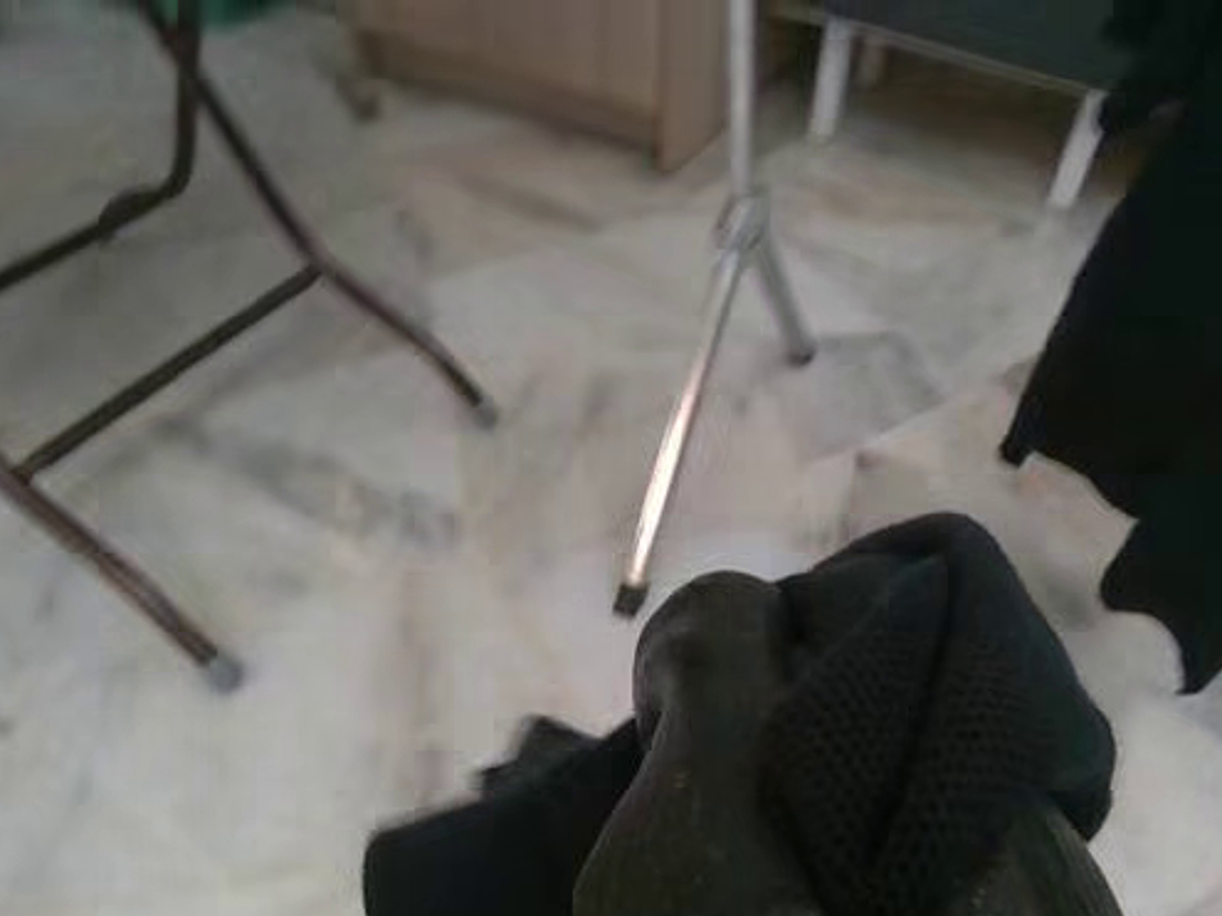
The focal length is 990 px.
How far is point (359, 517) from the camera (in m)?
0.981
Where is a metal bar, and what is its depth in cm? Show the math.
Pixel: (290, 290)
Edges: (17, 475), (314, 271)
Apparent size = √((314 − 17)² + (475 − 271)²) = 360 px
Actual size ≈ 34.1 cm
Depth = focal length × actual size ÷ apparent size = 990 × 34.1 ÷ 360 = 93.8 cm
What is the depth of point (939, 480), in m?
1.113
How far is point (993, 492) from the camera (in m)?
1.107
